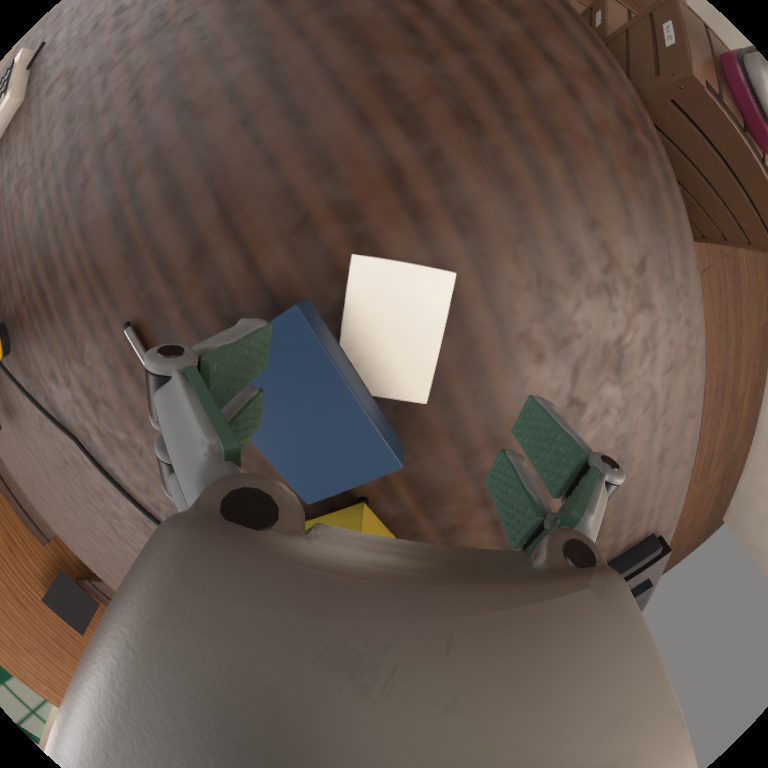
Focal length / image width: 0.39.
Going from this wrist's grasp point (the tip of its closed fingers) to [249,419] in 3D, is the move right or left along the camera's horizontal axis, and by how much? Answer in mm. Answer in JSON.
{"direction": "left", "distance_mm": 58}

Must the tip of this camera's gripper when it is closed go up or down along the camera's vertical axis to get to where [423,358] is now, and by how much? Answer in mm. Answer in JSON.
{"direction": "up", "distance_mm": 38}

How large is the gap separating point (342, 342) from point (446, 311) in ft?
0.35

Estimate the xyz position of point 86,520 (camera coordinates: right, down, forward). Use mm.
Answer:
(-850, 390, 497)

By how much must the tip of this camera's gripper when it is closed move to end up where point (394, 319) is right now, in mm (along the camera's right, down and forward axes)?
(7, -74, 157)

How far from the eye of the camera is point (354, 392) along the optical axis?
255 mm

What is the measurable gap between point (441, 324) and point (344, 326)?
9.4 cm

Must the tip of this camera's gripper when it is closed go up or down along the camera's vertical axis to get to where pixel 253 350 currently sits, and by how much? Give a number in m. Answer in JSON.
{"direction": "up", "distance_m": 0.024}

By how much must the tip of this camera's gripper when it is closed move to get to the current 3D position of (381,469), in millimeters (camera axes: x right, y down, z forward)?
(-6, 71, 158)

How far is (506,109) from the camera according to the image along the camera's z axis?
0.20 m

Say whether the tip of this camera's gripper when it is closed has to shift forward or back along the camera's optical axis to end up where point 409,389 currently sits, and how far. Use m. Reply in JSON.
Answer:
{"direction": "forward", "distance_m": 0.186}

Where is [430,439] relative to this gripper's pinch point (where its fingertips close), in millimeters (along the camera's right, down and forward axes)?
(50, 52, 214)

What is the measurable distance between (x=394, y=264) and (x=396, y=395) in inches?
5.25

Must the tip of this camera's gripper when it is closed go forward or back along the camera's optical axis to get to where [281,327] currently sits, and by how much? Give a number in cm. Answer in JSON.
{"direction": "forward", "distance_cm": 10.3}

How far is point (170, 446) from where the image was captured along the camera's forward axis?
0.05 metres

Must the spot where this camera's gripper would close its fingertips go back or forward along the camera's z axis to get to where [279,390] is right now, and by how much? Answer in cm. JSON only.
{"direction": "forward", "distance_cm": 12.5}

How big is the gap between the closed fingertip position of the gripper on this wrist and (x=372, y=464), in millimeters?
169

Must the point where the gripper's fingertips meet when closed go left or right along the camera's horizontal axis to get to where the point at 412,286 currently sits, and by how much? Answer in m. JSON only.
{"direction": "right", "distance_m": 0.023}

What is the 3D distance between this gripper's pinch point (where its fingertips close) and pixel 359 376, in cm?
17.8

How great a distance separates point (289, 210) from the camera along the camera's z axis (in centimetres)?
24.5
